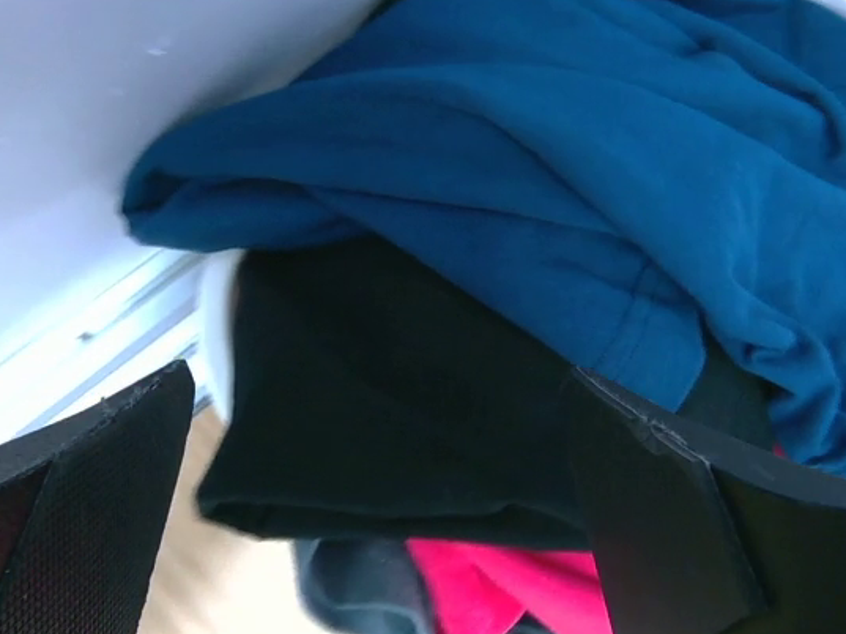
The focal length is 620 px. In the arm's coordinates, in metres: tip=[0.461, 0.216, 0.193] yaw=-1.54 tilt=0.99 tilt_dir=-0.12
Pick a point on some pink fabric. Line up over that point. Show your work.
Pink fabric: at (482, 587)
Going straight down, the gripper lands at: (357, 381)
Gap right in the image: about 0.045 m
Gap up in the image: about -0.067 m
Image right, in the arm's axes = (cos(yaw), sin(yaw)) = (cos(-1.54), sin(-1.54)) = (0.031, -1.000)
Image up, in the arm's axes = (-sin(yaw), cos(yaw)) = (1.000, 0.031)
Move = gap right * image right + gap up * image up = 0.045 * (0.031, -1.000) + (-0.067) * (1.000, 0.031) = (-0.066, -0.047) m
New position = tip + move = (0.461, 0.216) + (-0.066, -0.047) = (0.395, 0.169) m
Length of the move = sqrt((-0.066)^2 + (-0.047)^2) = 0.081 m
Lined up to begin with (within 0.02 m)? 0.081 >= 0.02, so no
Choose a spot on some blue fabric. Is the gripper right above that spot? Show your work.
Blue fabric: at (637, 145)
Going straight down, the gripper lands at: (357, 381)
Gap right in the image: about 0.082 m
Gap up in the image: about 0.072 m
Image right, in the arm's axes = (cos(yaw), sin(yaw)) = (cos(-1.54), sin(-1.54)) = (0.031, -1.000)
Image up, in the arm's axes = (-sin(yaw), cos(yaw)) = (1.000, 0.031)
Move = gap right * image right + gap up * image up = 0.082 * (0.031, -1.000) + 0.072 * (1.000, 0.031) = (0.075, -0.080) m
New position = tip + move = (0.461, 0.216) + (0.075, -0.080) = (0.536, 0.136) m
Length of the move = sqrt(0.075^2 + (-0.080)^2) = 0.110 m
Lined up (within 0.02 m)? 0.110 >= 0.02, so no
